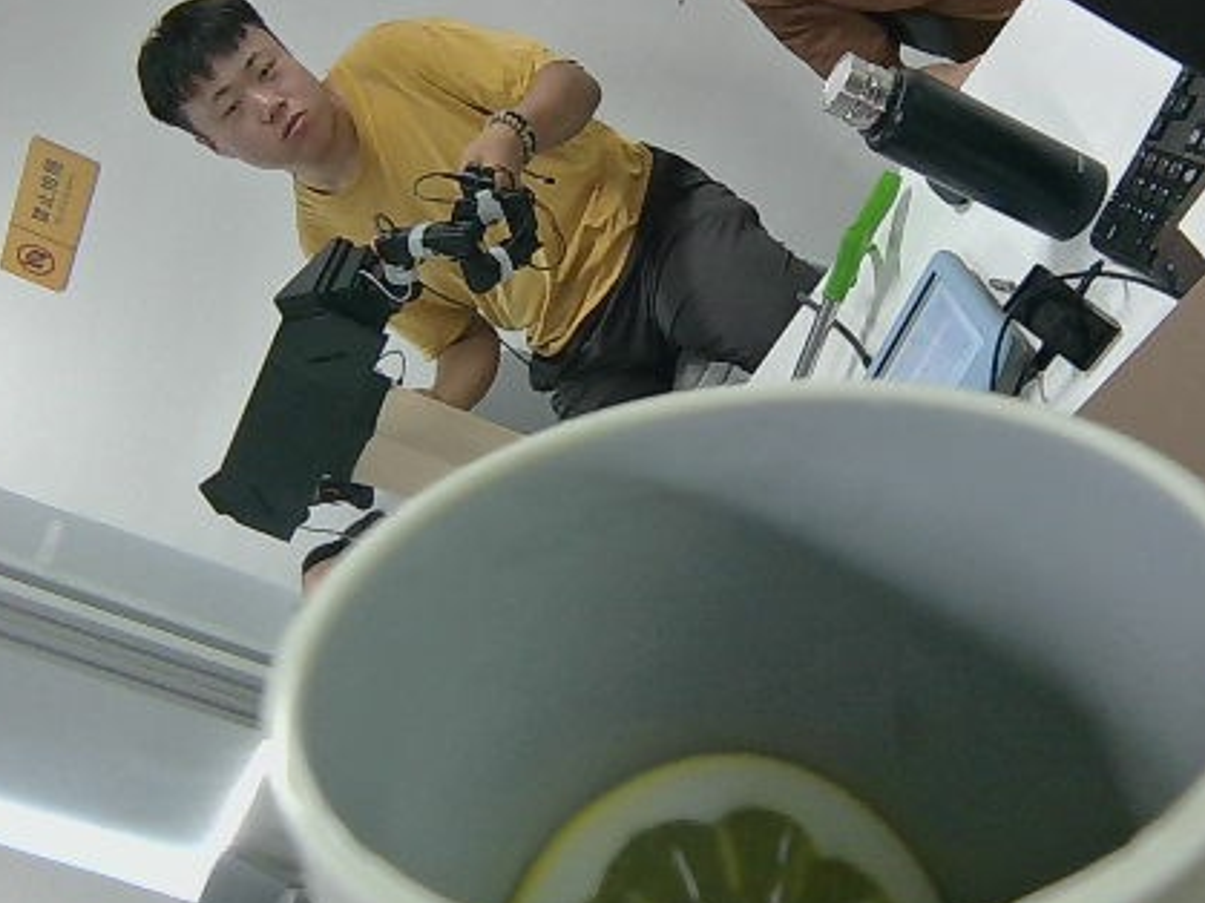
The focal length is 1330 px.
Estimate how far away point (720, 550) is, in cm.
15.5
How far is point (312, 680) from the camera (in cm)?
12.1
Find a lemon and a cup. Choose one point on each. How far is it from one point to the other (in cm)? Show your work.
Lemon: at (714, 852), depth: about 15.1 cm
Cup: at (959, 602), depth: about 15.4 cm
Gap in the image plane: about 4.0 cm
Depth gap = 15.4 - 15.1 = 0.3 cm
Total distance = sqrt(gap in the image plane^2 + depth gap^2) = sqrt(4.0^2 + 0.3^2) = 4.0 cm
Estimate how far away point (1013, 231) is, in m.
1.142
